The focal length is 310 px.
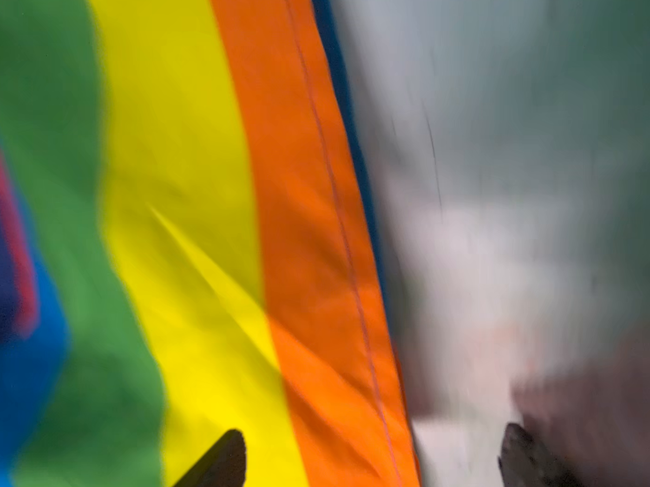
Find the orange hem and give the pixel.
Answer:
(315, 261)

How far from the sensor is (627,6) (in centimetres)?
10.3

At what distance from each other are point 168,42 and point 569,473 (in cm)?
24.5

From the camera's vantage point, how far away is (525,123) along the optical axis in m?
0.122

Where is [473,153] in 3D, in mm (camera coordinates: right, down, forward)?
(66, -37, 132)

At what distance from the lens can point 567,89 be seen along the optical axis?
115 millimetres

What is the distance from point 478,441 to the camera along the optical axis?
15.1 centimetres

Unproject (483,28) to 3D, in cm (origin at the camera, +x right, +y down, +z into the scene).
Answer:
(6.5, -8.2, 12.4)

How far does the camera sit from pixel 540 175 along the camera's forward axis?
0.401 feet

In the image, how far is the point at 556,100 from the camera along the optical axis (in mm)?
116

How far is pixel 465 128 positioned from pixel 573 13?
0.171 feet

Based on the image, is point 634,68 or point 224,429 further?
point 224,429

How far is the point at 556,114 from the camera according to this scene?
117mm

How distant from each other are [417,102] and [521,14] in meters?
0.048

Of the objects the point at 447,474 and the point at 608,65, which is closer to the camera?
the point at 608,65

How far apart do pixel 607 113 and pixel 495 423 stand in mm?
140

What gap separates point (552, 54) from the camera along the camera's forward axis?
0.378ft
